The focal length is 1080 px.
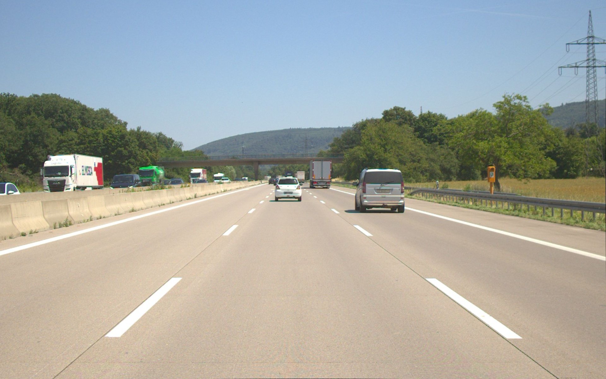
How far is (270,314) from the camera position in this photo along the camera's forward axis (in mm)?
11938

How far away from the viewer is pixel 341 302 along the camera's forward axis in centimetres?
1301

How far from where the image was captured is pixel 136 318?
37.6 feet

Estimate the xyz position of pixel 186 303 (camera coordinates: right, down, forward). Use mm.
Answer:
(-1347, 1385, 12742)

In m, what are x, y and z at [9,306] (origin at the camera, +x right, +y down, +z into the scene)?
(-3.39, 1.39, 12.59)

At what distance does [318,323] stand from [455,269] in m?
6.90

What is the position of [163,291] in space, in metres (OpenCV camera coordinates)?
(-1.79, 1.37, 14.03)

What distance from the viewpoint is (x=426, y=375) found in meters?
8.28

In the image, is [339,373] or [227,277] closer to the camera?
[339,373]

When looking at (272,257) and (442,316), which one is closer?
(442,316)

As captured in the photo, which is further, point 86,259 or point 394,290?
point 86,259

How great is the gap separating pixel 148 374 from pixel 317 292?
237 inches

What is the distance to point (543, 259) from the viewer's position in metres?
20.0

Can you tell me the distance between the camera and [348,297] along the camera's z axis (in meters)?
13.7

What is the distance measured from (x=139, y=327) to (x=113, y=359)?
6.22ft

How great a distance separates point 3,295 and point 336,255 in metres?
8.43

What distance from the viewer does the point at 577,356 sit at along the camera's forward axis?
919cm

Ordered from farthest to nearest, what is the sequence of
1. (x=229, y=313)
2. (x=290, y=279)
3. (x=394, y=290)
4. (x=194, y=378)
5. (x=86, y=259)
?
(x=86, y=259), (x=290, y=279), (x=394, y=290), (x=229, y=313), (x=194, y=378)

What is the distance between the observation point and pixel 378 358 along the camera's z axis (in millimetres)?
9111

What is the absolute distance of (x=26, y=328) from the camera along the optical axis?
10.7 m

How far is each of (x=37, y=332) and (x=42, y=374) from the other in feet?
7.42

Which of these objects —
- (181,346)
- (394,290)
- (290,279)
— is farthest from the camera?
(290,279)

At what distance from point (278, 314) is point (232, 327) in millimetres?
1122
